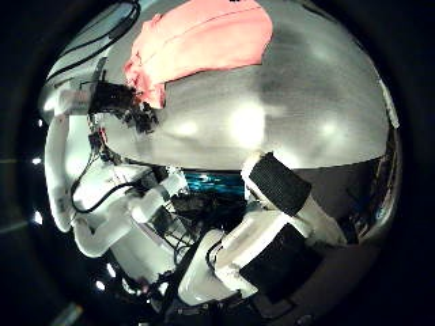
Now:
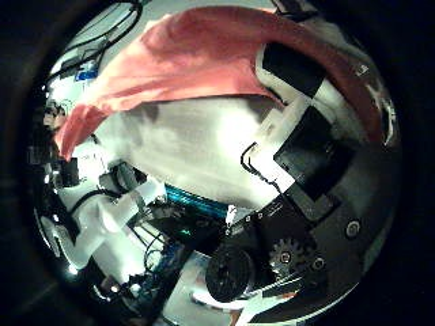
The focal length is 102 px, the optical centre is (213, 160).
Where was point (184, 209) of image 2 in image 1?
[205, 198]
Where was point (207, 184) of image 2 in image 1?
[216, 154]
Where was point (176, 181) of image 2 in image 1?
[192, 161]
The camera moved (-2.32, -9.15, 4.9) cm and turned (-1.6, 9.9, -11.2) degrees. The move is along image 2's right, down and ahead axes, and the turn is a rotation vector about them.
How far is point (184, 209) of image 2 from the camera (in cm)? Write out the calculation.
Same point in image 1: (205, 198)
Lens distortion: too large to triangulate
Depth by eye ≈ 47.6 cm
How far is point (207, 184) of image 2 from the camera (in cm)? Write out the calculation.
Same point in image 1: (216, 154)
Lens distortion: small
With the camera's turn undone = (216, 154) rotated by (1.6, -9.9, 11.2) degrees = (200, 150)
Shift in y = 150 − 184 = -34 px
Pixels from centre = 150 − 160 = -10 px
Depth = (focal length × move down − pixels from centre × move ahead) ÷ shift = (102 × (-9.15) − (-10) × 4.9) ÷ (-34) = (-933.3 − (-49)) ÷ (-34) = -884.3 ÷ (-34) = 26.0 cm
